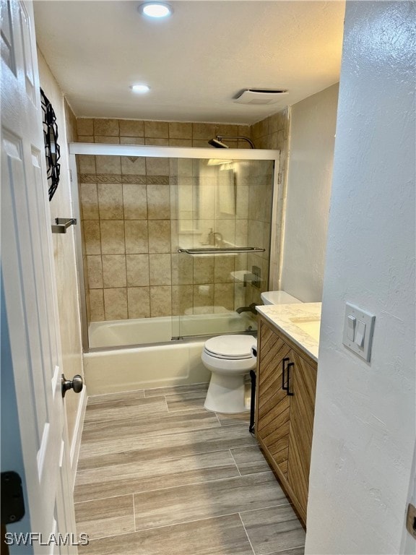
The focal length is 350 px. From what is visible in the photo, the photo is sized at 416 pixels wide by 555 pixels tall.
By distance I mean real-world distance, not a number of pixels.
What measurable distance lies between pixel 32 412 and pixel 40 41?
1.64 metres

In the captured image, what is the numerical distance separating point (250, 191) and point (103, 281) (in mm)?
1680

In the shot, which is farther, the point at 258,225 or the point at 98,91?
the point at 258,225

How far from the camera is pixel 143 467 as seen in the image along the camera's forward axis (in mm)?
2066

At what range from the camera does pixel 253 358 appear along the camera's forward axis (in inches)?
98.5

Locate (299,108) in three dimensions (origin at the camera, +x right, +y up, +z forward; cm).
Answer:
(66, 122, 251)

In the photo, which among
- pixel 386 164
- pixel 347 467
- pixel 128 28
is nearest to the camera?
pixel 386 164

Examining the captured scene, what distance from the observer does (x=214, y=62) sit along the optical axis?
5.84 ft

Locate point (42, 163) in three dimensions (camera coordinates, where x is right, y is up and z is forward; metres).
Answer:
(-0.48, 0.33, 1.01)

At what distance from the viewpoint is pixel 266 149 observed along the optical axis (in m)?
2.90

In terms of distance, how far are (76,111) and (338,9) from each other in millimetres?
2269

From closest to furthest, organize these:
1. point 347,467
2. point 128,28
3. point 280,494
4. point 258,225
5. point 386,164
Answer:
point 386,164 < point 347,467 < point 128,28 < point 280,494 < point 258,225

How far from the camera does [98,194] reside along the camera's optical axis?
3324 millimetres

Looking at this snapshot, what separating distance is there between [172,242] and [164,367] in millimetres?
1190

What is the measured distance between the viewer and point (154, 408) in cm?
267

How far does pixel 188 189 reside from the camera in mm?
3156

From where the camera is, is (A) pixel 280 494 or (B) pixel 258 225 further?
(B) pixel 258 225

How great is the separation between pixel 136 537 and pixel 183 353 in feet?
4.77

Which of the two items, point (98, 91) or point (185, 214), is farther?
point (185, 214)

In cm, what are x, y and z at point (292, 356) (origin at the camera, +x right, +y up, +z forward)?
(40, -38, 167)

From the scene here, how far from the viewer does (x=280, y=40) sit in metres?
1.53

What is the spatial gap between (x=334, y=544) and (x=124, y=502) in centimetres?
117

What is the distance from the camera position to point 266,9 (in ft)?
4.25
